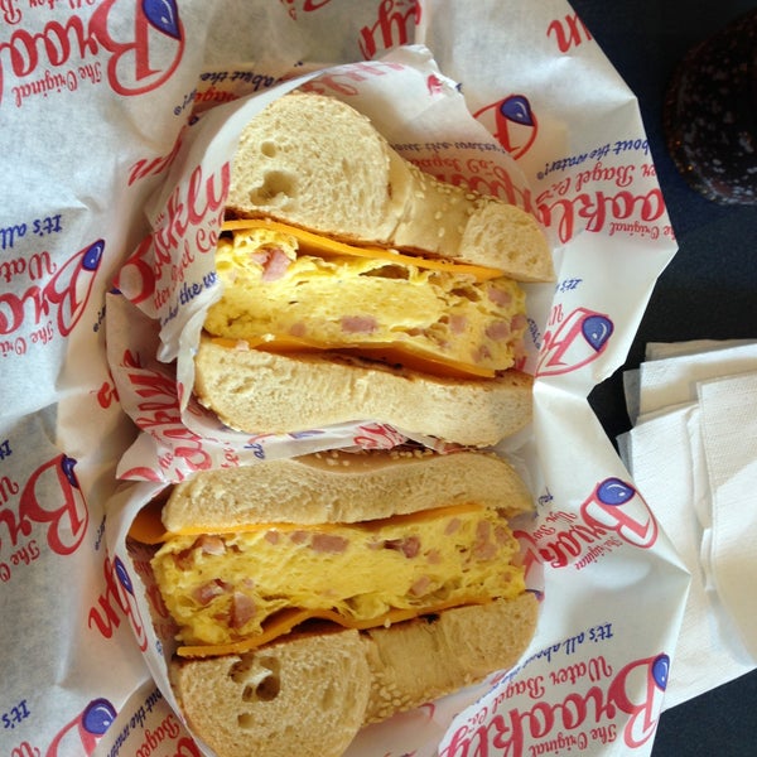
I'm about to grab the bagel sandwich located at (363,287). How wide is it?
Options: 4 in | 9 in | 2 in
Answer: 4 in
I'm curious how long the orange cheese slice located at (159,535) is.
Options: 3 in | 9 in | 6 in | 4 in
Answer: 4 in
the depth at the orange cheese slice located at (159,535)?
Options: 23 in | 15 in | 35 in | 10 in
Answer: 15 in
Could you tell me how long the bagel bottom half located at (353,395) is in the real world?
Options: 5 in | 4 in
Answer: 4 in
